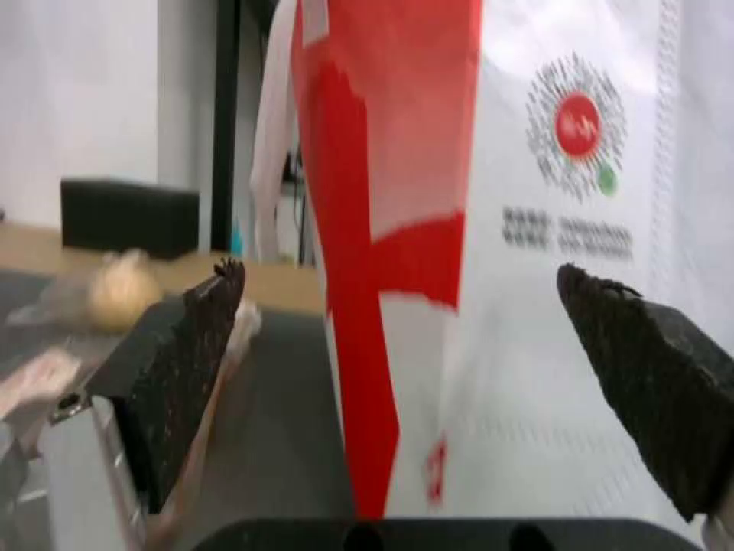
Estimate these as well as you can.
what is the distance from camera to the spot at (219,215) minus the distance to the spot at (401,309)
(in centimeters) Answer: 77.4 centimeters.
Estimate how far from the lens the spot at (662,147) is. (in centimeters) Answer: 16.7 centimeters.
Let me know the depth of the spot at (421,440). (in centimeters) Answer: 16.8 centimeters.
What's the depth of the spot at (202,169) in this frame, in centimeters? Answer: 98.9 centimeters.
Distance between the spot at (421,440) and the spot at (662,147) please
(in centimeters) Answer: 14.7 centimeters.
